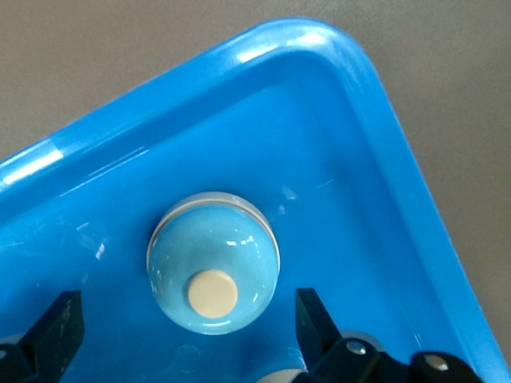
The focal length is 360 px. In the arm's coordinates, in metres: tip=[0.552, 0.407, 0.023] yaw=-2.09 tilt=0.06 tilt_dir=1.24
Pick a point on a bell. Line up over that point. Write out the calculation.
Bell: at (212, 261)
Where the gripper would land: (188, 296)
Gap right in the image: about 0.012 m
Gap up in the image: about 0.021 m
Image right, in the arm's axes = (cos(yaw), sin(yaw)) = (cos(-2.09), sin(-2.09)) = (-0.496, -0.868)
Image up, in the arm's axes = (-sin(yaw), cos(yaw)) = (0.868, -0.496)
Move = gap right * image right + gap up * image up = 0.012 * (-0.496, -0.868) + 0.021 * (0.868, -0.496) = (0.012, -0.021) m
New position = tip + move = (0.552, 0.407) + (0.012, -0.021) = (0.564, 0.386) m
Length of the move = sqrt(0.012^2 + (-0.021)^2) = 0.024 m
Lined up before the move (within 0.02 m)? 0.024 >= 0.02, so no
